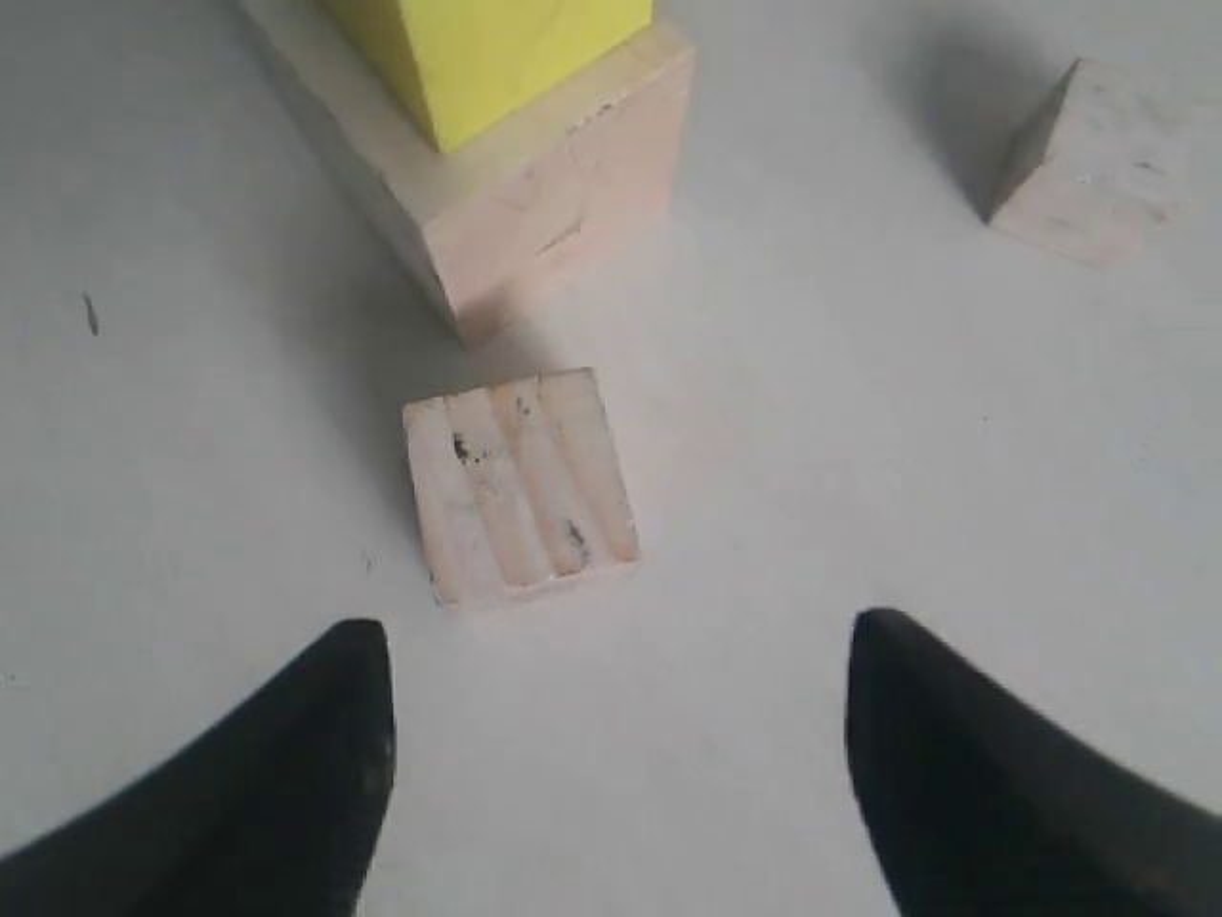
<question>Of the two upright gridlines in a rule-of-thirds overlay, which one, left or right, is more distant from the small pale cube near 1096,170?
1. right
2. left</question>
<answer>2</answer>
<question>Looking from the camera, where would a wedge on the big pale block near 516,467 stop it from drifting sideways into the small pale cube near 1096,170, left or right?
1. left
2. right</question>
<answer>2</answer>
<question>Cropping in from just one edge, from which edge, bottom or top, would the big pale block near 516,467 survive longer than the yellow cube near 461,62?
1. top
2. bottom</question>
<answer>1</answer>
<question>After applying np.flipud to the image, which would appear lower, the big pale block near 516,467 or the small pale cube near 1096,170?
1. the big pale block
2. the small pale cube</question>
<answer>2</answer>
